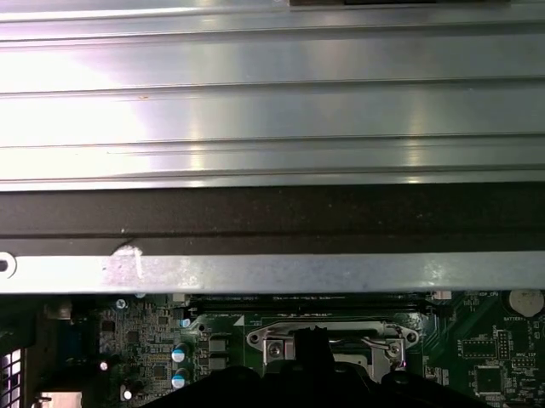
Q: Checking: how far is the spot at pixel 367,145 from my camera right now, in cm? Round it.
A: 24 cm.
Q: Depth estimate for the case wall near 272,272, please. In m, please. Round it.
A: That's 0.06 m.
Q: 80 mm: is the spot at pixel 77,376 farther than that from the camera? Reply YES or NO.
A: YES.
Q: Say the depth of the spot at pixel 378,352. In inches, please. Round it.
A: Estimated at 8 in.
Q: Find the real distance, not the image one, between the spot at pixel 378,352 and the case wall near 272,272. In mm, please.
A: Close to 167 mm.
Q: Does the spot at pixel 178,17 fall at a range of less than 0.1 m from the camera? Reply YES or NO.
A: NO.
